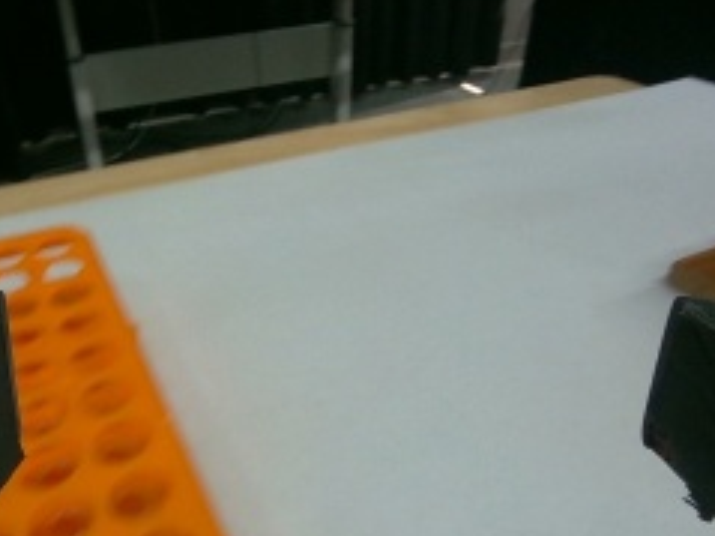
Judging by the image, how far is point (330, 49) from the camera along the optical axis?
188.5 cm

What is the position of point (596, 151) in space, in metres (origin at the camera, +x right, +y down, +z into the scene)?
(0.182, -0.090, 0.534)

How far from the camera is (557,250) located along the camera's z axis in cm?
40.4

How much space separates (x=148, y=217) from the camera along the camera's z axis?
413mm

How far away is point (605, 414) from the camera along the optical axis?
287 millimetres

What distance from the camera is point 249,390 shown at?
283mm

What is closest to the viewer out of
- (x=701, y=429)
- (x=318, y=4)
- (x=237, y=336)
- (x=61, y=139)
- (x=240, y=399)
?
(x=701, y=429)

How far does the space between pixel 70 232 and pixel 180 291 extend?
69 millimetres

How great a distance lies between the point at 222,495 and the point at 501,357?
147 mm

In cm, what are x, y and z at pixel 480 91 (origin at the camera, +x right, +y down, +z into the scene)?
(45.1, -66.5, 256.1)

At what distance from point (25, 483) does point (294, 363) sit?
0.143 meters

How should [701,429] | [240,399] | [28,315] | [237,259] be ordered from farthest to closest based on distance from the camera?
[237,259]
[240,399]
[28,315]
[701,429]

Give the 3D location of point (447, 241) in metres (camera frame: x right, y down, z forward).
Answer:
(0.053, -0.016, 0.404)

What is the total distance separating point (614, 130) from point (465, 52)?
2.224 metres

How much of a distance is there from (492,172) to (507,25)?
2.464 metres

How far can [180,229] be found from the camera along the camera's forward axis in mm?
402

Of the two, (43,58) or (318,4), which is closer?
(43,58)

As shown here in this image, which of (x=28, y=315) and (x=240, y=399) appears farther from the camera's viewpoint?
(x=240, y=399)

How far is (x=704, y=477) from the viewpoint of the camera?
0.277 ft

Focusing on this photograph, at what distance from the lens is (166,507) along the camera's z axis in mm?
173

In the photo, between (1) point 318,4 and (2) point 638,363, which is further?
(1) point 318,4

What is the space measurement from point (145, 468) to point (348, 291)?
0.607 feet

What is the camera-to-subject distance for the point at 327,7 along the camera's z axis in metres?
2.244
